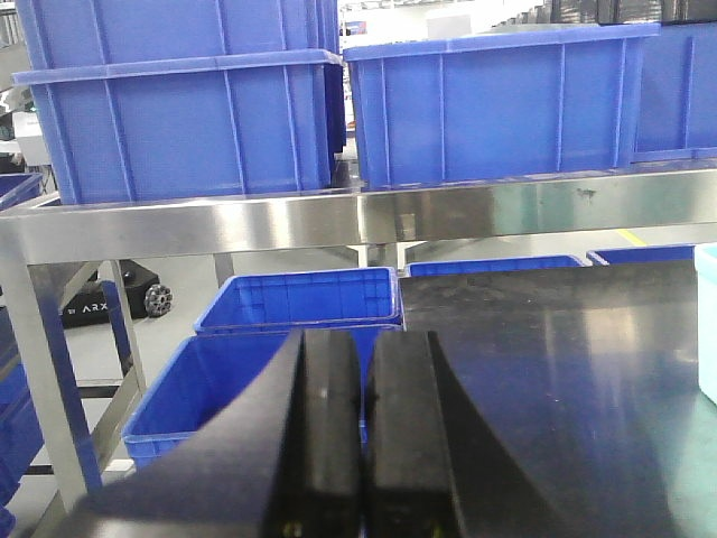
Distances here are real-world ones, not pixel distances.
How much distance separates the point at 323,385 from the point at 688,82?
789mm

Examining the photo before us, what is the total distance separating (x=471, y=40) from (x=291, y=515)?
0.590 metres

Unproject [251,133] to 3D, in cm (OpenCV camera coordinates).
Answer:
(-10.9, -12.4, 62.8)

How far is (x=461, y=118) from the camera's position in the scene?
633 millimetres

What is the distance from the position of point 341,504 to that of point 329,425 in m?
0.014

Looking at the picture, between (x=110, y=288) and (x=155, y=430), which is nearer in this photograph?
(x=155, y=430)

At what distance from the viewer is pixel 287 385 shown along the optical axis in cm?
9.3

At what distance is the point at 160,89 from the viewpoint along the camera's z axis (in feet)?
2.017

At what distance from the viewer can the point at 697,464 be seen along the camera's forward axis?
31.3cm

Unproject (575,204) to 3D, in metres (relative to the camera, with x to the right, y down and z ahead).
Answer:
(0.239, -0.040, 0.585)

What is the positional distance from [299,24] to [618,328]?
435mm

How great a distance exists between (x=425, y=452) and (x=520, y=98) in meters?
0.607

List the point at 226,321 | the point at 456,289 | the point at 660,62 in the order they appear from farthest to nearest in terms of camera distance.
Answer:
the point at 226,321, the point at 660,62, the point at 456,289

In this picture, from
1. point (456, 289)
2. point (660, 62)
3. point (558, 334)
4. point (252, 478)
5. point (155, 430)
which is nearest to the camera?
point (252, 478)

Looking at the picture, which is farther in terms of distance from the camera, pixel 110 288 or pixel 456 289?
pixel 110 288

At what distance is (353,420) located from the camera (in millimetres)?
95

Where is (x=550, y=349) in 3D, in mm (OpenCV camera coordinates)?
(163, 85, 447)

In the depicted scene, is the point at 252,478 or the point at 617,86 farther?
the point at 617,86

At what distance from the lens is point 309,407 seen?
9.6 cm

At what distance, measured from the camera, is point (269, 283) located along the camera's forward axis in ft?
4.539

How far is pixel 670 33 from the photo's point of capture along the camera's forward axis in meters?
0.704

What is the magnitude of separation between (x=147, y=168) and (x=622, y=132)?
54.4cm

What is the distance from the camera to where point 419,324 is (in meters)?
0.513
